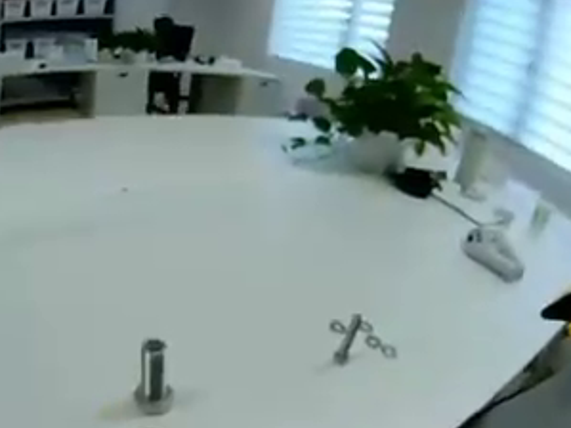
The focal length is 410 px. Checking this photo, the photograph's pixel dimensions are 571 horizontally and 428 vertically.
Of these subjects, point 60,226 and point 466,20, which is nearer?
point 60,226

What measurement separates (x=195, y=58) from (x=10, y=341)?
4195 millimetres

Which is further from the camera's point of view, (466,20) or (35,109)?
(35,109)

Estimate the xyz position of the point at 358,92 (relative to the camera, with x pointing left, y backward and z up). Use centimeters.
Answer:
(-20.6, -107.0, 33.6)

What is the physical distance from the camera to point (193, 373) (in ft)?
1.125

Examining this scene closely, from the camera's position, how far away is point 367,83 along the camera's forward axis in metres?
1.043

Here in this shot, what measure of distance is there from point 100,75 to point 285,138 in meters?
2.188

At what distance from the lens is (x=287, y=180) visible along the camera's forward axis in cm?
87.9

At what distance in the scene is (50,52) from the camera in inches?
114.23

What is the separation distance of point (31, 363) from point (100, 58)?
11.933ft

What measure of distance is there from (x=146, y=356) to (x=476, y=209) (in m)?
1.076

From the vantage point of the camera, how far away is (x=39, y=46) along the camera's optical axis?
14.010 feet

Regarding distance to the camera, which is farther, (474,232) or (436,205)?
(436,205)

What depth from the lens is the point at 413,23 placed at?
9.245ft

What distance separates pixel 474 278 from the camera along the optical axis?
68.6 cm

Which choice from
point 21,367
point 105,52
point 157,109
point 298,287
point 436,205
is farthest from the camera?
point 157,109

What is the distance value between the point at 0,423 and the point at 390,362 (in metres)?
0.399

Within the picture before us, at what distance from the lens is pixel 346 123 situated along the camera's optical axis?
1037 millimetres

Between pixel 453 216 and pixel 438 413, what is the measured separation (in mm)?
682

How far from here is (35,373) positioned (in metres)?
0.290

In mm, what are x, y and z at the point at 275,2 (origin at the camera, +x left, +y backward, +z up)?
(0, -4297, 2491)

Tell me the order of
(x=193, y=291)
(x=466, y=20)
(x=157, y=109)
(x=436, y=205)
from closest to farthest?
(x=193, y=291) → (x=436, y=205) → (x=466, y=20) → (x=157, y=109)

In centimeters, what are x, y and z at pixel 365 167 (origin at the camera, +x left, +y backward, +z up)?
(-22.8, -113.2, 13.7)
